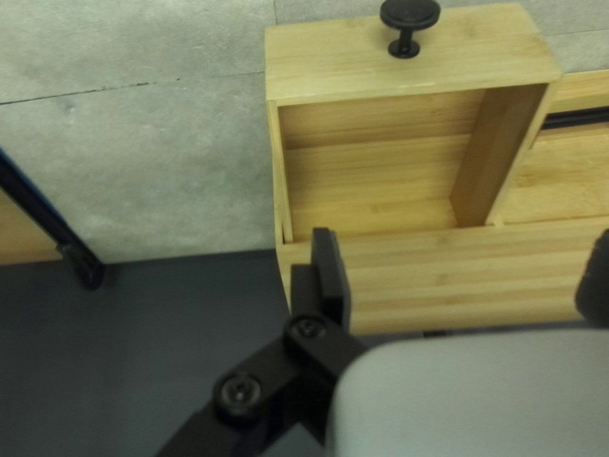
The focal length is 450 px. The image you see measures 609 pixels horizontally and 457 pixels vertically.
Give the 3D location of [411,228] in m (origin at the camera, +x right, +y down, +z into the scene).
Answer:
(0.091, 0.000, 0.392)

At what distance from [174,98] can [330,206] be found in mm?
179

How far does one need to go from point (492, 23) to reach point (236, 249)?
46.5 cm

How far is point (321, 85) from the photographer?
242mm

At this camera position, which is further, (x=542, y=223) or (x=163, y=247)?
(x=163, y=247)

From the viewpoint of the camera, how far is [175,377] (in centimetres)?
59.6

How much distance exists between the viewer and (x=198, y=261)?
2.225ft

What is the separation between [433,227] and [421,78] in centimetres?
17.8

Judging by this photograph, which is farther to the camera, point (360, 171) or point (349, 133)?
point (360, 171)

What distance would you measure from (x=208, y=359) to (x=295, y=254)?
32.9 cm

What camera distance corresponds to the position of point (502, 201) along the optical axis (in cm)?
32.2

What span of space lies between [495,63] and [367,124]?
11.2 centimetres

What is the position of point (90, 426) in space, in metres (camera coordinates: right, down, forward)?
(-0.279, 0.258, 0.570)

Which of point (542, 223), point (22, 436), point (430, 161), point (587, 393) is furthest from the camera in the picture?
point (22, 436)

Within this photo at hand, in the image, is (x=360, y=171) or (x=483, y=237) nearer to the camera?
(x=483, y=237)

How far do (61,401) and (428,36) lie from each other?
2.033ft

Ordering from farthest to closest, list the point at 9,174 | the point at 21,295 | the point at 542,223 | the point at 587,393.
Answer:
the point at 21,295, the point at 9,174, the point at 542,223, the point at 587,393

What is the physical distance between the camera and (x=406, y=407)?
0.234ft

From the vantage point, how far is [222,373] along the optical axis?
23.43 inches

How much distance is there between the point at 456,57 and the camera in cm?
25.0

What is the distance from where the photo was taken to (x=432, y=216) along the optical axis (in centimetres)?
39.9

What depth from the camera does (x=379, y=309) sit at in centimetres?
42.9

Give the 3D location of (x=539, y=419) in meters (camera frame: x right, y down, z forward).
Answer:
(0.034, 0.028, 0.069)
